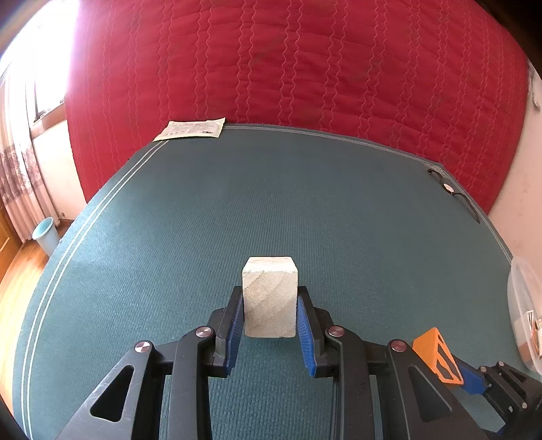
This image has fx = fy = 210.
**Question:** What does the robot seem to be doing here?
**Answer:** It looks like it's gripping or about to grip a pale block, probably to pick it up or place it.

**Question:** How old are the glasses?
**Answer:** Can't tell their age from a photo.

**Question:** How far does the red quilted cover seen at (304, 67) lie from the point of view of this shot?
**Answer:** 13.7 in

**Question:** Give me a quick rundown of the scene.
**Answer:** A dark gripper reaches over a dark teal surface with pale stripes along its edges, with a pale block at its fingertips. A paper slip and a pair of glasses lie near the far edge, with a red quilted fabric behind them. There's a bright window and curtain on the left, and a translucent container and an orange slotted piece on the right.

